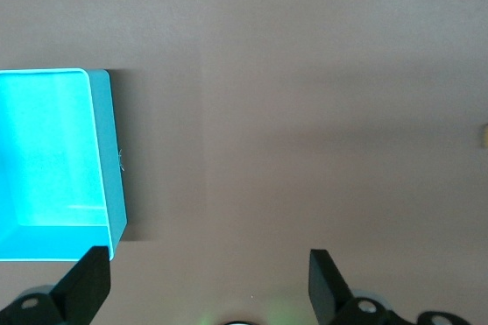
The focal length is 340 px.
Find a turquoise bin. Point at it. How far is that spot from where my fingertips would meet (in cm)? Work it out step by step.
Where the fingertips would meet: at (210, 267), depth ≈ 16.4 cm
Turquoise bin: at (32, 144), depth ≈ 63.0 cm
Forward = object depth − fingertip depth = 63.0 − 16.4 = 46.6 cm
Right of the fingertips ≈ -36.0 cm
Down from the fingertips ≈ -5.2 cm
Distance = √(forward² + right² + down²) = √(46.6² + (-36.0)² + (-5.2)²) = 59.1 cm
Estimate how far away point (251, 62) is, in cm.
57.1
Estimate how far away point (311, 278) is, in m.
0.15
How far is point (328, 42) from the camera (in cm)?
55.8
